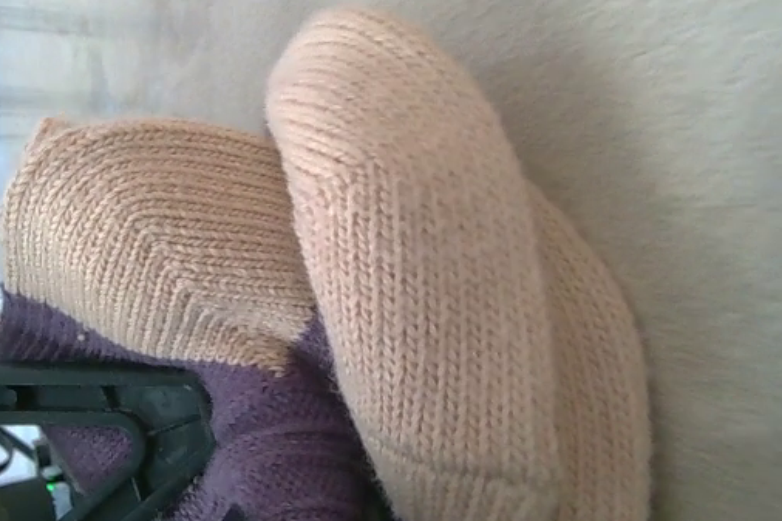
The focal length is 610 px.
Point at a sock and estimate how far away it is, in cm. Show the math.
Pixel: (486, 342)
Opposite edges: (345, 396), (610, 276)
Apparent span = √((610 − 345)² + (396 − 276)²) = 291 px
True span ≈ 3.2 cm
Distance = focal length × true span ÷ apparent span = 610 × 3.2 ÷ 291 = 6.7 cm
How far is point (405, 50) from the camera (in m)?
0.069
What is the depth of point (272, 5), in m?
0.119
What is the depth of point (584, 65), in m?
0.066
